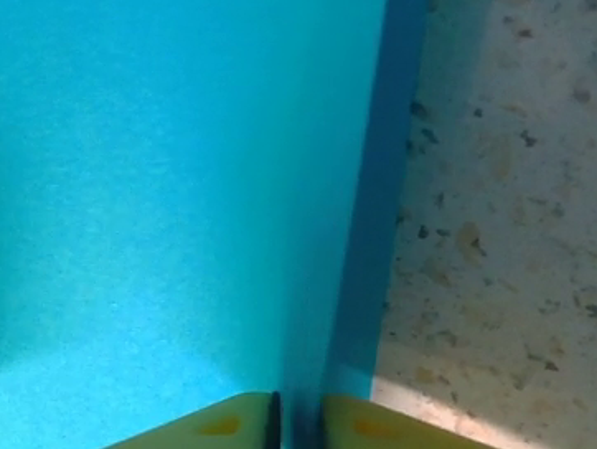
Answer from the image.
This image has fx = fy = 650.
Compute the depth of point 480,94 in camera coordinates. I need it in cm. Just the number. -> 8.3
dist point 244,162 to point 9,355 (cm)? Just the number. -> 6.2
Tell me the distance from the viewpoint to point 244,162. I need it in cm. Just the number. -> 9.2
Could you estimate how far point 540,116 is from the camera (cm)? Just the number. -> 8.1
